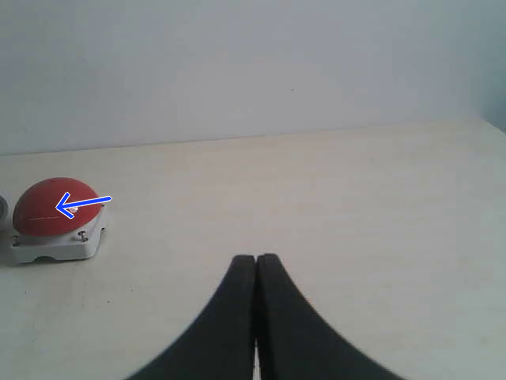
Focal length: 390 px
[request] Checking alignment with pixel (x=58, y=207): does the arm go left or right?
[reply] left
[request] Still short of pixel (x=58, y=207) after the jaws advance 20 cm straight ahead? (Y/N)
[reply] Y
